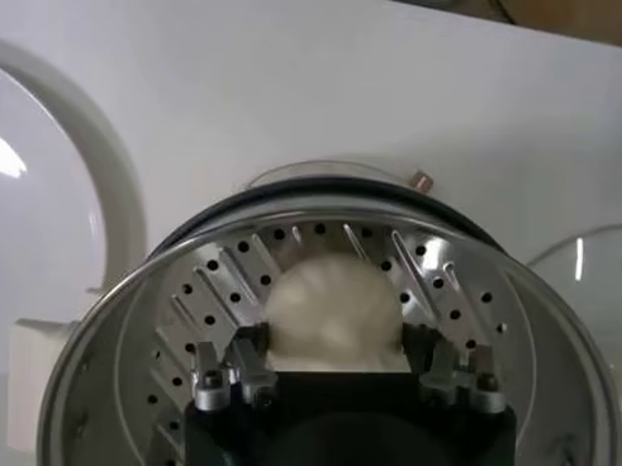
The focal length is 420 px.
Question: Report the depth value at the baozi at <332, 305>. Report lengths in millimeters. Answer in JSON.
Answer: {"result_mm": 225}

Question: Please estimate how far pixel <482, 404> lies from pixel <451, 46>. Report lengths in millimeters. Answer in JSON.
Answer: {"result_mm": 312}

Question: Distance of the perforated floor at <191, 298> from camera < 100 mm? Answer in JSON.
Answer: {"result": false}

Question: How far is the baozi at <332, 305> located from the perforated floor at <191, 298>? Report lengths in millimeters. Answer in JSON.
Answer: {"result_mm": 95}

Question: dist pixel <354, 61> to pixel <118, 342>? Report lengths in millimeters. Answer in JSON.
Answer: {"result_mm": 287}

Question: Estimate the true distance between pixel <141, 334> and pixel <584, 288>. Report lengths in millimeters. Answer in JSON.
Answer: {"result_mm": 417}

